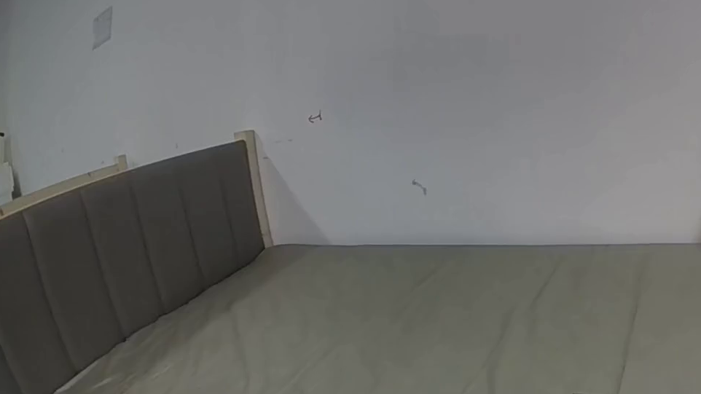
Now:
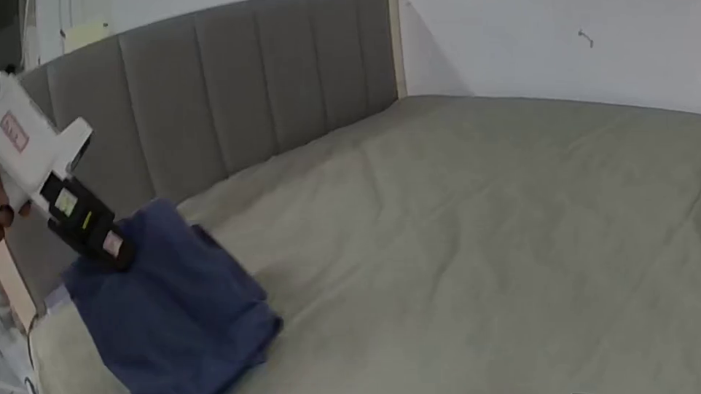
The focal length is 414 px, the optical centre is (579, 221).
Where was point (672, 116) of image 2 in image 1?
[499, 251]
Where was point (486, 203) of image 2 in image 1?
[328, 370]
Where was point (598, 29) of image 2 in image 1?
[429, 176]
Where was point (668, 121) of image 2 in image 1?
[494, 259]
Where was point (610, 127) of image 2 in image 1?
[440, 273]
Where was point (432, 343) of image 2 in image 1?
out of view
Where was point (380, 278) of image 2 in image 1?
out of view
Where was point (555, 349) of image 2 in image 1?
out of view
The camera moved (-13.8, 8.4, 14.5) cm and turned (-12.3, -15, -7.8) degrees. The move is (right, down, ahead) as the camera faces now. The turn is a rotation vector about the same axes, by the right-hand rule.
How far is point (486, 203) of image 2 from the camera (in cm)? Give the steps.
Same point in image 1: (328, 370)
Lens distortion: too large to triangulate
Depth by eye ≈ 54.0 cm
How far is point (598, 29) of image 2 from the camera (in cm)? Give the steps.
Same point in image 1: (429, 176)
Lens distortion: too large to triangulate
Depth by eye ≈ 98.5 cm
